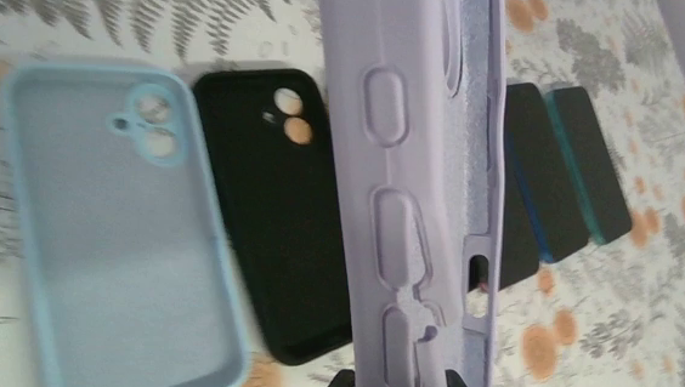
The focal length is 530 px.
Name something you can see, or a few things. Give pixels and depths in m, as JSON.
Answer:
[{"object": "empty lilac phone case", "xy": [407, 137], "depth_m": 0.049}, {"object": "light blue case", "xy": [122, 260], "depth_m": 0.232}]

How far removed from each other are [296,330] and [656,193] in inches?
18.48

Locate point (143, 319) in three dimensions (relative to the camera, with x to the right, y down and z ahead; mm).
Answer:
(-84, 54, 230)

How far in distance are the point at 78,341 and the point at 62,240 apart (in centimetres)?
4.1

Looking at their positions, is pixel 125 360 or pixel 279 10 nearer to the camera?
pixel 125 360

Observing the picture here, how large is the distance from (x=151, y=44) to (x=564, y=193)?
1.072 feet

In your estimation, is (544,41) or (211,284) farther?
(544,41)

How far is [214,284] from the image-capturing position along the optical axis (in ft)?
0.822

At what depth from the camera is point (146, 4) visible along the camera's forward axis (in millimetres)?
274

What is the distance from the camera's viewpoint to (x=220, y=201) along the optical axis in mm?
259

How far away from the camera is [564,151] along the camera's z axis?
45.0 centimetres

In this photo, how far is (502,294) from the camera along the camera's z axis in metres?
0.360

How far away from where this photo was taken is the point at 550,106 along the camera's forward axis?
0.455 m

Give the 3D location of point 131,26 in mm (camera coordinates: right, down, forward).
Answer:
(-102, -81, 266)

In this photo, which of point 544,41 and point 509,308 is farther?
point 544,41

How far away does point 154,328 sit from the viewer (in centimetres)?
23.1

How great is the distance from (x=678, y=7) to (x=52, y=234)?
0.853 metres

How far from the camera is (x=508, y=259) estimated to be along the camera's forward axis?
36.2 centimetres
